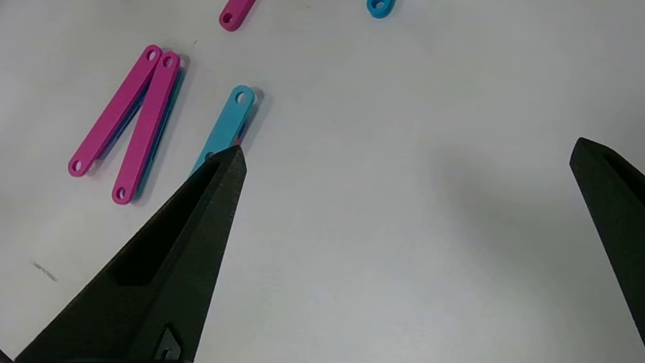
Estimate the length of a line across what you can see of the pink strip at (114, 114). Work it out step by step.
Actual size ≈ 13.1 cm
Edges: (73, 176), (159, 48)
Size in the image = sqrt((159 - 73)^2 + (176 - 48)^2) = 154 px
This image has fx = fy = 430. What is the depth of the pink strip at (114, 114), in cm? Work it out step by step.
Depth = focal length * actual size / size in the image = 430 * 13.1 / 154 = 36.6 cm
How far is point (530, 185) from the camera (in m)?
0.26
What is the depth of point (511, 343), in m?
0.24
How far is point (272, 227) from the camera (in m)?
0.30
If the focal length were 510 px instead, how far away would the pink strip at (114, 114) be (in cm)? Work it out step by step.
Depth = focal length * actual size / size in the image = 510 * 13.1 / 154 = 43.4 cm
